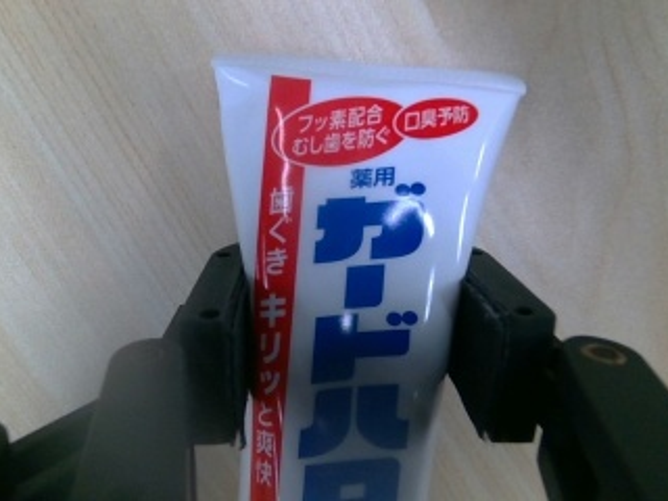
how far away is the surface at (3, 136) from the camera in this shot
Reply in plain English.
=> The camera is 96 mm from the surface at (3, 136).
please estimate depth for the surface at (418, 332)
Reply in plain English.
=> Approximately 77 mm.
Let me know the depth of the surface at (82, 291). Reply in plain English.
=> Maybe 105 mm.
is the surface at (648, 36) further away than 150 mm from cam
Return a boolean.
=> false
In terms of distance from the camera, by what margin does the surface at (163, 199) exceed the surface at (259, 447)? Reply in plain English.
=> I'd say 24 mm.
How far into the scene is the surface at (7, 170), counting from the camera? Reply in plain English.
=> The depth is 98 mm.
